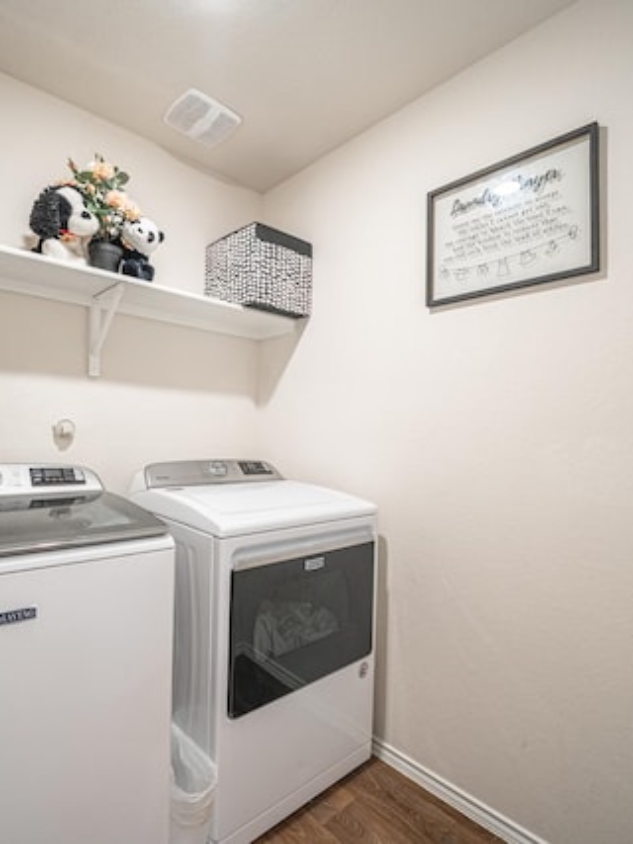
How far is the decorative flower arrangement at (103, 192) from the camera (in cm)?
158.5
